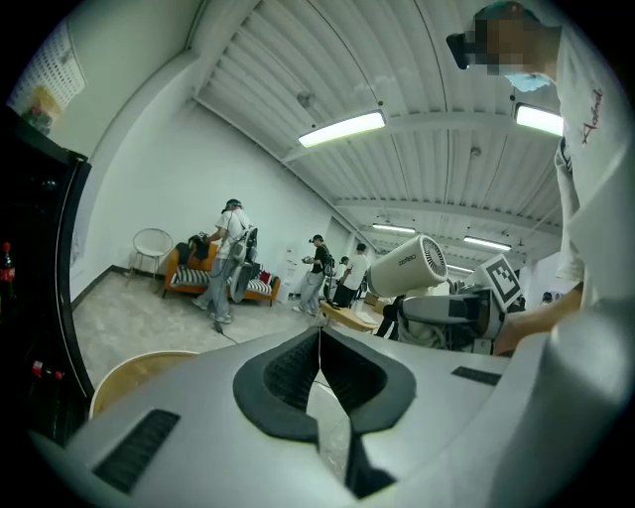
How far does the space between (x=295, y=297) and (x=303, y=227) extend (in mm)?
1787

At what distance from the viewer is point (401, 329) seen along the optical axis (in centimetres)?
17.3

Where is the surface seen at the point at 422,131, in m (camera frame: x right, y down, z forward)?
(1.310, -1.522, 1.362)

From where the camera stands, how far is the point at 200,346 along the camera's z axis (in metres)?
0.961

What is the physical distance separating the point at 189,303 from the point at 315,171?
3364 millimetres

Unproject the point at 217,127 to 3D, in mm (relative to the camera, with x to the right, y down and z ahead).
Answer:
(-1705, -2107, 1813)

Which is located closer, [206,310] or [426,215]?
[206,310]

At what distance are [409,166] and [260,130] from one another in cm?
266.7

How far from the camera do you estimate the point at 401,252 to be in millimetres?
200

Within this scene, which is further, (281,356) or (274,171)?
(274,171)

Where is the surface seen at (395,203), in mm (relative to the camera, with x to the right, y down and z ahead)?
(1739, -1082, 3095)

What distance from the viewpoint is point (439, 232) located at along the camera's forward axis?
144.47 inches

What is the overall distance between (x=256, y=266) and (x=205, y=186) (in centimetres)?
167.3

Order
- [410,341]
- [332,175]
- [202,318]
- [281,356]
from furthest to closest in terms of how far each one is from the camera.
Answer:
[332,175]
[202,318]
[410,341]
[281,356]

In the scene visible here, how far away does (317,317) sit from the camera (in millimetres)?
2641

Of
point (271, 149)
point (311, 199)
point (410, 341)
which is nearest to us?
point (410, 341)

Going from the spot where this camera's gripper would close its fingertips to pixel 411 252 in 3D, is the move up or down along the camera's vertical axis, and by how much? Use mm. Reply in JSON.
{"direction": "up", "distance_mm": 52}

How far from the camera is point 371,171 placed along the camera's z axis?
253.8 centimetres

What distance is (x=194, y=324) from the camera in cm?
118.5

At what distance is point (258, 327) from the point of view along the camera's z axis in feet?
5.633

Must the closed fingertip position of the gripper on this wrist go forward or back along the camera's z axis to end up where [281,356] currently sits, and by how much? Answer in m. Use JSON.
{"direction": "back", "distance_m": 0.035}

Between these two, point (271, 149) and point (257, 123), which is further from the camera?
point (271, 149)

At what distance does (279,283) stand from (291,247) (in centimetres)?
107.4

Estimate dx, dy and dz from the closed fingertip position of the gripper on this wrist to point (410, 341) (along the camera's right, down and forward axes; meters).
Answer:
(0.114, 0.067, 0.053)

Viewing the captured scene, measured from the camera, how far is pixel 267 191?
2805 mm

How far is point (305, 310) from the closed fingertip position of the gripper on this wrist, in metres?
3.026

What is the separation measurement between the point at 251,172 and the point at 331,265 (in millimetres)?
2320
